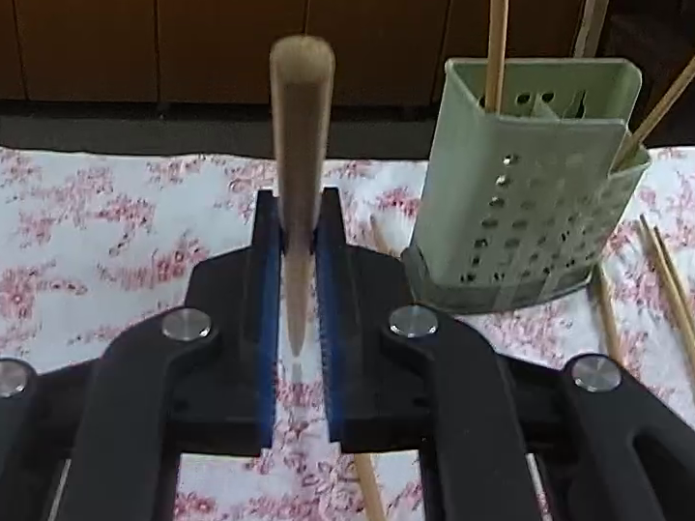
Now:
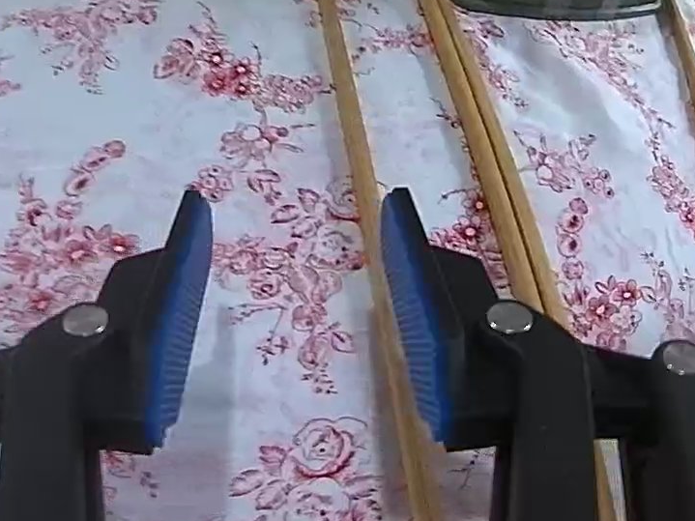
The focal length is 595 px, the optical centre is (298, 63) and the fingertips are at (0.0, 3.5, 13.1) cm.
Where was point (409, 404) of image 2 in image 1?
out of view
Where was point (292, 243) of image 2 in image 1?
[316, 497]
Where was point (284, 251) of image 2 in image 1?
[312, 503]
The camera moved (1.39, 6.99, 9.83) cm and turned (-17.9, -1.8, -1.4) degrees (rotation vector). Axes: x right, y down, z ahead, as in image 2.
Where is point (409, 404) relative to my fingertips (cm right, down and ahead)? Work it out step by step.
Match in image 1: out of view, so can't triangulate
Depth by eye: about 13.9 cm
Right of the camera: about 3.0 cm
Down from the camera: about 9.2 cm
From the fingertips = (right, down, depth) - fingertips = (3.0, 9.2, 13.9) - (0.0, 3.5, 13.1) = (3.0, 5.7, 0.8) cm
If I closed now, would that point be between the fingertips? no
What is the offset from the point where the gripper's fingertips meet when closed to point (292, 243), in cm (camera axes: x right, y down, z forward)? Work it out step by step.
Match in image 1: (316, 497)
Lens distortion: significant, but it mostly cancels in the depth
With the camera's turn undone = (316, 497) rotated by (17.9, 1.8, 1.4) degrees = (324, 259)
Shift in x = 324 - 292 = 32 px
Pixels from centre = 324 - 298 = 26 px
Depth = (focal length * move right - pixels from centre * move ahead) / shift = (595 * 1.39 - 26 * 9.83) / 32 = (827.05 - 255.58) / 32 = 571.47 / 32 = 17.9 cm
Right of the camera: about -0.2 cm
Down from the camera: about 5.6 cm
From the fingertips = (right, down, depth) - fingertips = (-0.2, 5.6, 17.9) - (0.0, 3.5, 13.1) = (-0.2, 2.1, 4.8) cm
If I closed now, would that point be between the fingertips? no
